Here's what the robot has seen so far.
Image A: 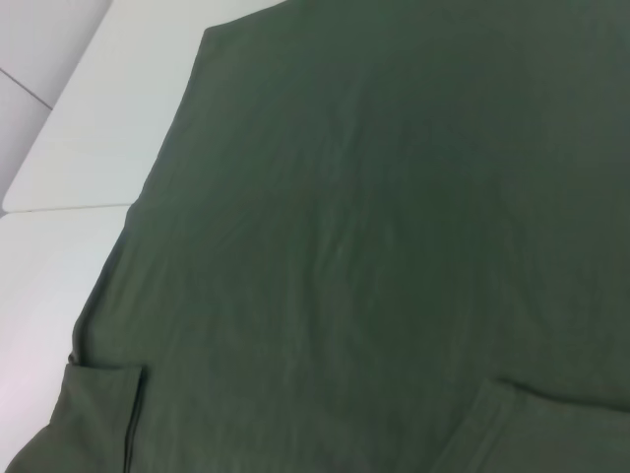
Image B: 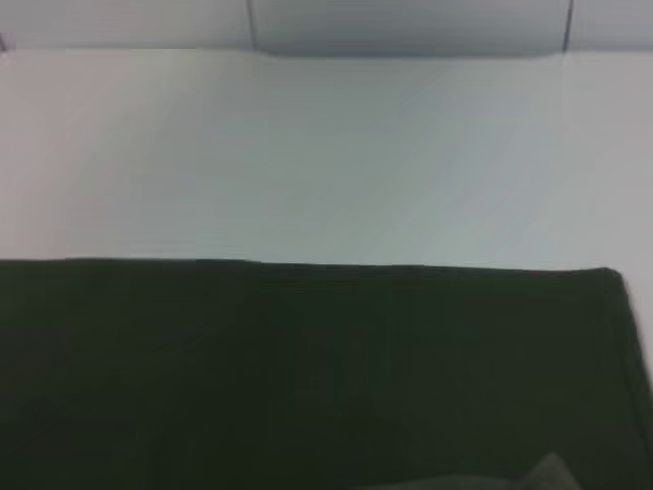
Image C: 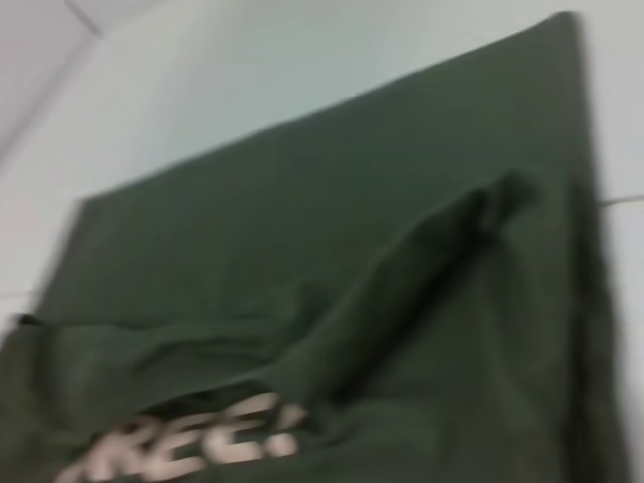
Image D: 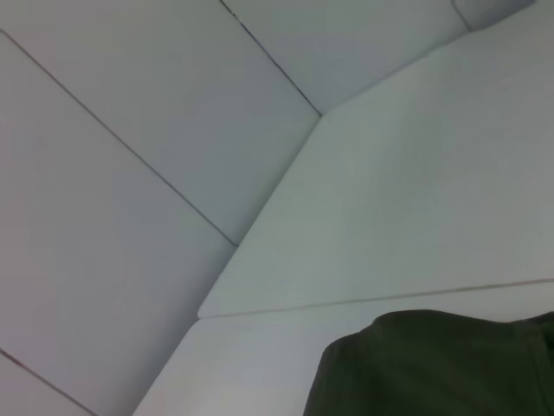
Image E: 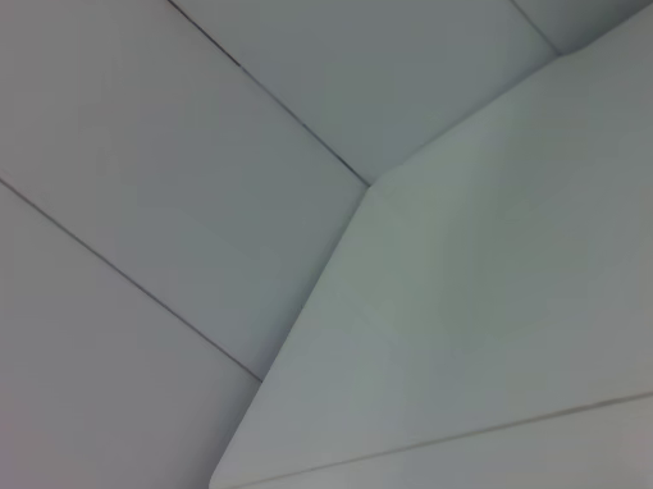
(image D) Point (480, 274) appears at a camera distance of 492mm.
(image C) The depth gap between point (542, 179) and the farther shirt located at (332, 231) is 85mm.
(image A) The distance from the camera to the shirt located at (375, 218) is 433mm.
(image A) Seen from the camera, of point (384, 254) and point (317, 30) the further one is point (317, 30).
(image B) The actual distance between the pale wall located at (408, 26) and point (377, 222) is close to 366mm.
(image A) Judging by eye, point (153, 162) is 643mm from the camera.
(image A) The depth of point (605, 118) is 375mm.
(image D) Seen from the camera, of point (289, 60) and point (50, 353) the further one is point (289, 60).
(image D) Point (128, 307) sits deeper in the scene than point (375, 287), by 324mm.
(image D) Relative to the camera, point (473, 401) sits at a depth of 396mm.
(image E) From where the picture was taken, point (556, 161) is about 793mm away.
